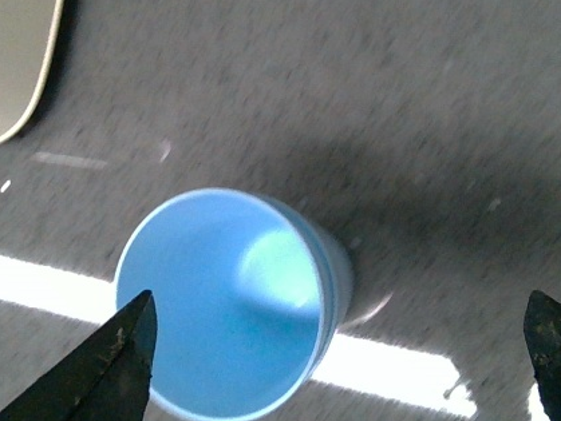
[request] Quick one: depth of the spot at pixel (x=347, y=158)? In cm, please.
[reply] That's 27.9 cm.
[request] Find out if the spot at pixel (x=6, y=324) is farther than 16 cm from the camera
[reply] yes
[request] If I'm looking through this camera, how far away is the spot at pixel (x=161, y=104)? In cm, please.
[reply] It's about 30.2 cm away.
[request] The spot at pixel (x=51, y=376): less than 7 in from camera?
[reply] yes
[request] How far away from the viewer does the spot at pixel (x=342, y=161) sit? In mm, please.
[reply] About 280 mm.
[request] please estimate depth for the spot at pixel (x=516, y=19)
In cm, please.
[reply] I'd estimate 26.1 cm.
